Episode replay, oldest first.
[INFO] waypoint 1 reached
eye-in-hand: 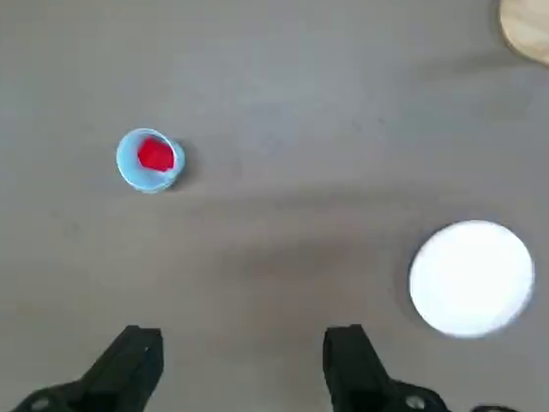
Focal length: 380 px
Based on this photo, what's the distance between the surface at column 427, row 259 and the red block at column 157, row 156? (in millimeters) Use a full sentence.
Measured point to point, the surface at column 427, row 259 and the red block at column 157, row 156 are 424 mm apart.
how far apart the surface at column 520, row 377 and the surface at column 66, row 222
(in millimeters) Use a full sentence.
Going straight from the surface at column 520, row 377 to the surface at column 66, row 222 covers 776 mm.
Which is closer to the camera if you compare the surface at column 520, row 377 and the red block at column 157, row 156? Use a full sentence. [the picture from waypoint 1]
Comparing the surface at column 520, row 377 with the red block at column 157, row 156, the nearer to the camera is the red block at column 157, row 156.
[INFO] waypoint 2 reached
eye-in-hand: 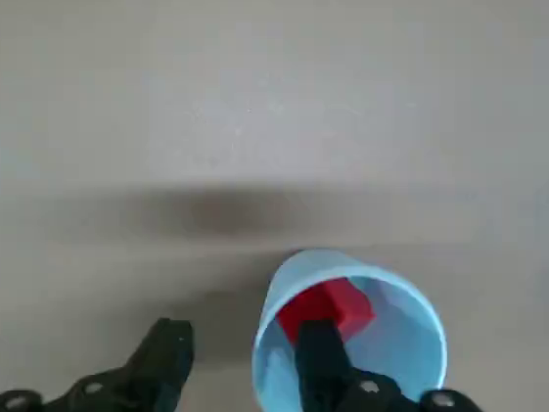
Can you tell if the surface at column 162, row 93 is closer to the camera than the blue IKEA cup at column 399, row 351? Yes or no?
no
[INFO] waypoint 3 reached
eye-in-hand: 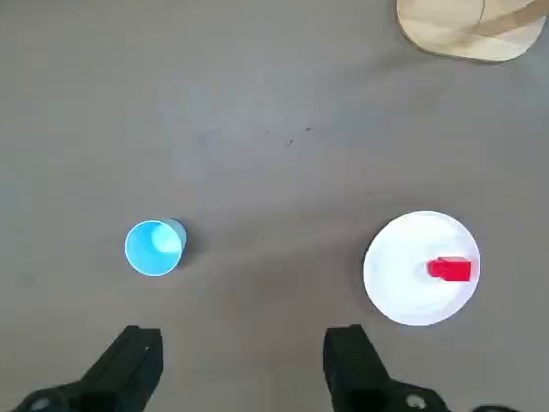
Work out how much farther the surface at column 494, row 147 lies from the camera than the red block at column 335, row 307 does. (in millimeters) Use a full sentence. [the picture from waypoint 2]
Subtracting the depth of the red block at column 335, row 307 from that of the surface at column 494, row 147 gives 54 mm.
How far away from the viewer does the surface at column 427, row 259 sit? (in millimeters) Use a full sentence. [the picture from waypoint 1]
The range from the camera to the surface at column 427, row 259 is 573 mm.
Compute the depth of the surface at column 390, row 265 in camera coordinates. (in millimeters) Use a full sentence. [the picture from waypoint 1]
Looking through the camera, the surface at column 390, row 265 is about 588 mm away.
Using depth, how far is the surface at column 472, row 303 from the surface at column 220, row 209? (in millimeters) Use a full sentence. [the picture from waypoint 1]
The Euclidean distance from the surface at column 472, row 303 to the surface at column 220, row 209 measures 417 mm.
